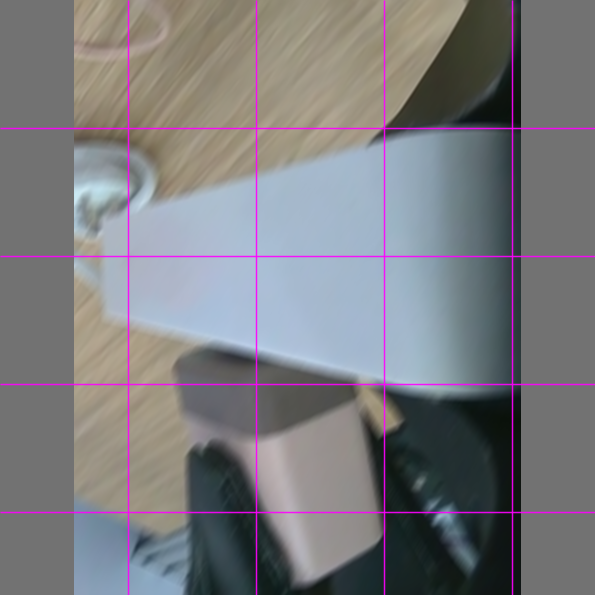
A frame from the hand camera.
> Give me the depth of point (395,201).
7.7cm
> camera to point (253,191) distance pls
10.6cm
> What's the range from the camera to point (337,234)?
8.7cm
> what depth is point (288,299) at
9.9cm
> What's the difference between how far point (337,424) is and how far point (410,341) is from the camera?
5.2cm
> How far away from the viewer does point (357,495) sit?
13.4cm
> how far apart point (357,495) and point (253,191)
6.7cm
